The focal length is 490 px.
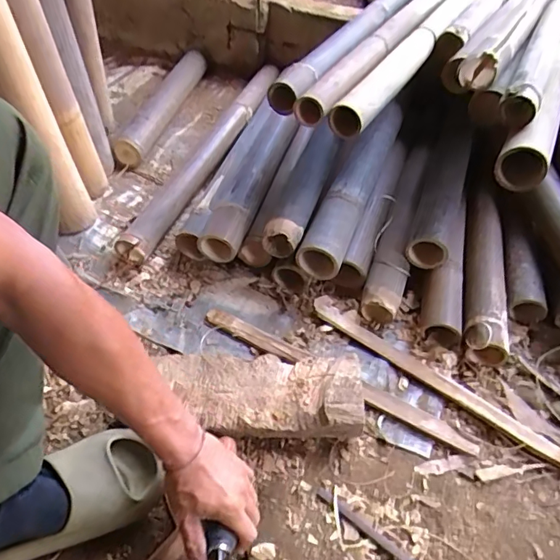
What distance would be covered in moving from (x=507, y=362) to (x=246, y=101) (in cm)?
74.3

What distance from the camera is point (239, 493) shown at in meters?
0.504

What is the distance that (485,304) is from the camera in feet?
2.395

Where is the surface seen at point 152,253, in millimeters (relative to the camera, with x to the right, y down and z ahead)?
(-211, -43, 813)

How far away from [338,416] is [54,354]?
0.324 meters

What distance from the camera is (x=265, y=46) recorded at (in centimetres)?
110.2

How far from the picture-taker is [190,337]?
2.351 feet

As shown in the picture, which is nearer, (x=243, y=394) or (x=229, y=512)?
(x=229, y=512)

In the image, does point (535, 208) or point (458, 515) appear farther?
point (535, 208)

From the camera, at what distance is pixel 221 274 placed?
79.5cm

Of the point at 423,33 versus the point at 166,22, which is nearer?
the point at 423,33

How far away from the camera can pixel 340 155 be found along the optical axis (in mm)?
837

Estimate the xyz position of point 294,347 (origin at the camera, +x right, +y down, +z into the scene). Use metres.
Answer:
(0.021, 0.097, 0.702)

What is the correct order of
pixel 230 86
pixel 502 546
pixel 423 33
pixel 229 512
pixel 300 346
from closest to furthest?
pixel 229 512
pixel 502 546
pixel 300 346
pixel 423 33
pixel 230 86

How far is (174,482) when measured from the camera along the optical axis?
48.6 cm

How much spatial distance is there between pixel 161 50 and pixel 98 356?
105.1 cm

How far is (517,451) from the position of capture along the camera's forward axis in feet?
2.064

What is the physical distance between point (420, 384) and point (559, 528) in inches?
8.84

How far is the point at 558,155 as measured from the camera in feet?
3.399

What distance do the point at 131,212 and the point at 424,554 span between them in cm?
68.6

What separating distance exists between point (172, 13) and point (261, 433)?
3.299 ft

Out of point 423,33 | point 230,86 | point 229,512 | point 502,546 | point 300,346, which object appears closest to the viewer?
point 229,512

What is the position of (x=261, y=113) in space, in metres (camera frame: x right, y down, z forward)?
(-0.036, -0.326, 0.962)
